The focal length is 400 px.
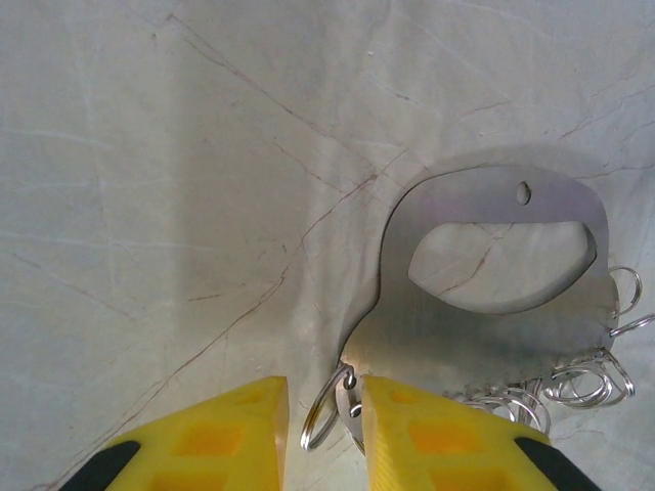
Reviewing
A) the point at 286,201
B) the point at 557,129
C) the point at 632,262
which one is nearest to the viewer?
the point at 286,201

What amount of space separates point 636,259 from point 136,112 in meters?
0.229

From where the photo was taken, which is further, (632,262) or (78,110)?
(632,262)

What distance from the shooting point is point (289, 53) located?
0.090 metres

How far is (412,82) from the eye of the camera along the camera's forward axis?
0.110 meters

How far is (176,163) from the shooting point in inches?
3.17

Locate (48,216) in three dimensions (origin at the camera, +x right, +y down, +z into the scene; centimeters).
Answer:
(-4.8, -0.5, 7.0)

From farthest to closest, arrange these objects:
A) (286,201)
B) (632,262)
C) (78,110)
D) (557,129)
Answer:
(632,262) → (557,129) → (286,201) → (78,110)

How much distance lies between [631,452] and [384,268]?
0.733ft

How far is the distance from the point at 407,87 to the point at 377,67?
11 mm

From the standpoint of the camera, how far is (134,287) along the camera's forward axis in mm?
79

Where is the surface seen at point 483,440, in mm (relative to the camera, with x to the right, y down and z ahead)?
(26, 31, 64)

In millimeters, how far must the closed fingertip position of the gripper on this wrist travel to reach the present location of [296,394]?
12

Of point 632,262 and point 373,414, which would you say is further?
point 632,262

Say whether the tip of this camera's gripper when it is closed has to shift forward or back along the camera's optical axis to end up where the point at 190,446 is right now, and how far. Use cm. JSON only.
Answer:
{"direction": "back", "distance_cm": 2.1}

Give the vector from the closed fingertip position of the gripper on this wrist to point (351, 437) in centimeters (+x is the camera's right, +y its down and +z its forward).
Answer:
(0.8, 1.9, 2.1)

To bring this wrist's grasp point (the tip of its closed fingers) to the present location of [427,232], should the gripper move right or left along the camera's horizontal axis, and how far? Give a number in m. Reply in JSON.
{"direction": "right", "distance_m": 0.030}

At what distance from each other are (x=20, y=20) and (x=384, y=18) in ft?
0.256

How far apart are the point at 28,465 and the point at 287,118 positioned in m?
0.086

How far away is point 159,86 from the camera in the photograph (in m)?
0.077

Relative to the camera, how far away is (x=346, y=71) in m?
0.098

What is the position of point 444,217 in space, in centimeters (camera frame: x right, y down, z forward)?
(3.7, -0.9, 12.2)

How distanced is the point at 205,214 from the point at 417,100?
67 mm

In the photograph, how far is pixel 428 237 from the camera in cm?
12.0

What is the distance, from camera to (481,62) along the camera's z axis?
0.123 meters

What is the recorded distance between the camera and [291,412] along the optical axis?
102 mm

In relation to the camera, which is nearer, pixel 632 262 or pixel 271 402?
pixel 271 402
